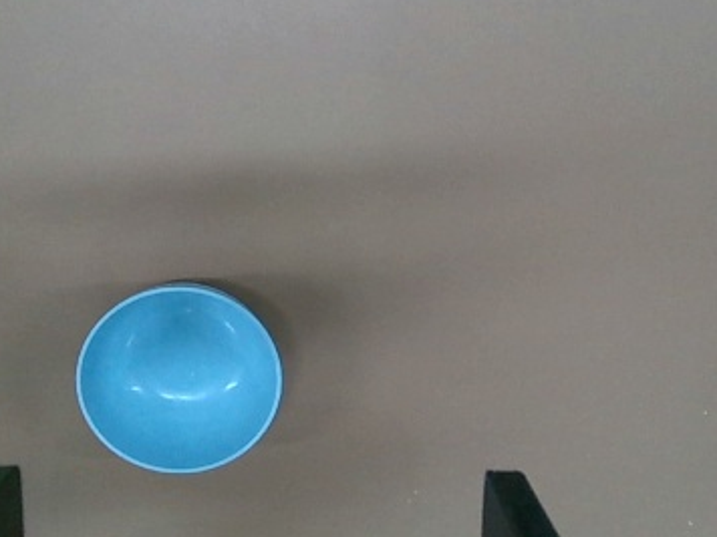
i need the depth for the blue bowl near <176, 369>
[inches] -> 22.1 in
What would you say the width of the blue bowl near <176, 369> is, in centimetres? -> 13.5 cm
